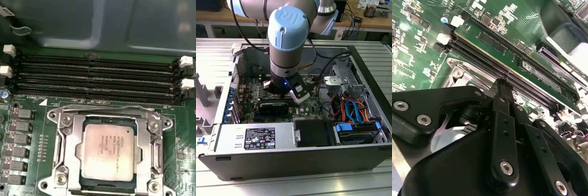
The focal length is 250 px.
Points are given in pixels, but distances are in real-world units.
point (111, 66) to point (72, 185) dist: 4.1 in
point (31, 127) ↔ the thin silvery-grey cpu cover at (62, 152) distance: 1.3 in
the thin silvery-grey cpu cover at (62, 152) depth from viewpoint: 7.3 in
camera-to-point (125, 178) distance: 7.0 in
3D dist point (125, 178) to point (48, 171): 2.3 in
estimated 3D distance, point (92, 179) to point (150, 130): 2.3 in
